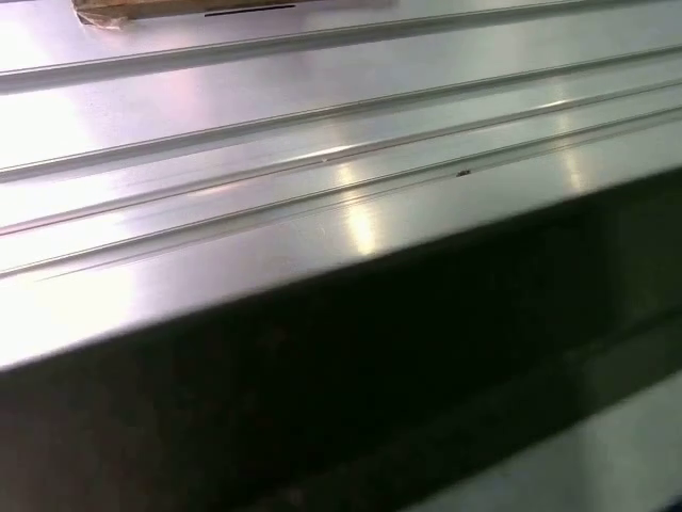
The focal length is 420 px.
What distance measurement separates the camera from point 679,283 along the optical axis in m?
0.239

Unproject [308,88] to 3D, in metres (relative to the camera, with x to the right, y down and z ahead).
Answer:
(-0.015, -0.084, 0.205)

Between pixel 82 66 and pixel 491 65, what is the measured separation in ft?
0.672

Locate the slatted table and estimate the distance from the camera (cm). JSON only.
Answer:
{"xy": [320, 96], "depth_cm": 20.6}

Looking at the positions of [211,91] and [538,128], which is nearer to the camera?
[211,91]

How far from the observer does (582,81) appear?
255 mm

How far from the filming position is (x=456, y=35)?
23.1 centimetres

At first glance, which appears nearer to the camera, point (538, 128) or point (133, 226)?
point (133, 226)

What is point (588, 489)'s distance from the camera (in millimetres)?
198

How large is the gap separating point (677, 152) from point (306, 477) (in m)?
0.291

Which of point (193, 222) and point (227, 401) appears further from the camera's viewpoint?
point (193, 222)

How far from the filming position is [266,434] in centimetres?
12.9

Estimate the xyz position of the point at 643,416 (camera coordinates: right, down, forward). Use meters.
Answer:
(0.159, 0.082, 0.219)

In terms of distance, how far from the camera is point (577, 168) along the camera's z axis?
0.799 feet

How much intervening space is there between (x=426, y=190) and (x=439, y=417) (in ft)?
0.385

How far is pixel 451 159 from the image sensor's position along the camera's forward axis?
0.738ft

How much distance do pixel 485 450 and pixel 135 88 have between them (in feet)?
0.670

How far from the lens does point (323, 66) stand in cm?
20.9
